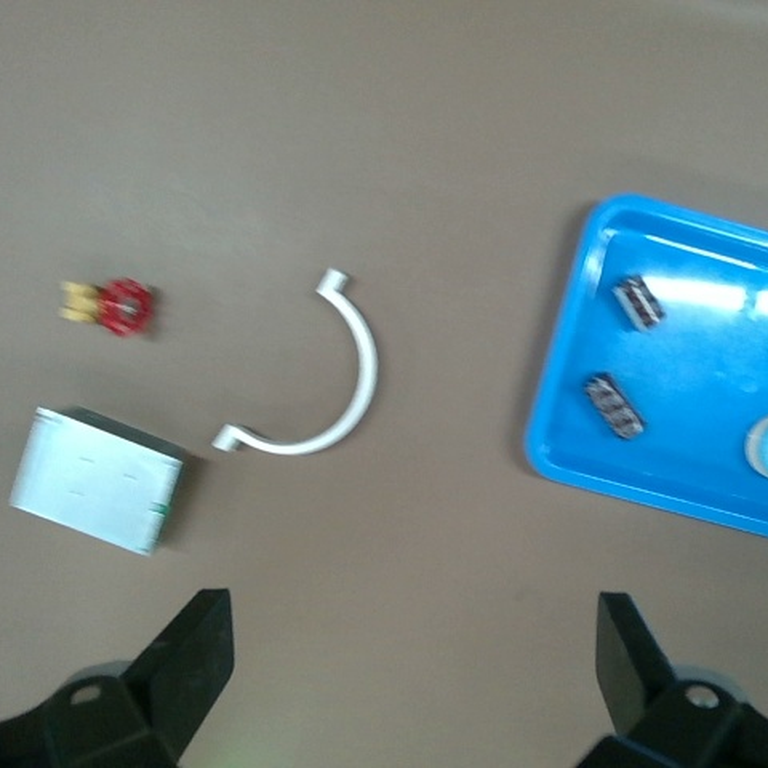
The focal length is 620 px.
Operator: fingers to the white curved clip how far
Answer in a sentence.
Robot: The white curved clip sits 18 in from the gripper's fingertips.
